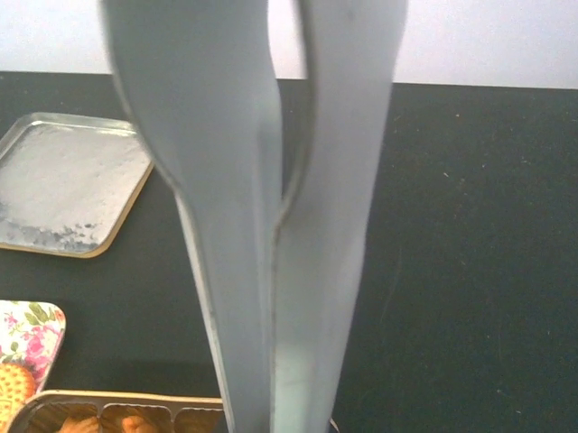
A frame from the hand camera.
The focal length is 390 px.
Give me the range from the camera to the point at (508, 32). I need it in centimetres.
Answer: 48.5 cm
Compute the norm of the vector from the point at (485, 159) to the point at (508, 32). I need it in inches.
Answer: 7.1 in
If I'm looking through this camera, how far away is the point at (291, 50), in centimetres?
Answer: 50.8 cm
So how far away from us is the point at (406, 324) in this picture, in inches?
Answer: 12.0 in
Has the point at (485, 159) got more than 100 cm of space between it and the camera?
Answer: nope
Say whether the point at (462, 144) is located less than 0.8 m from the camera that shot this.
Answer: yep
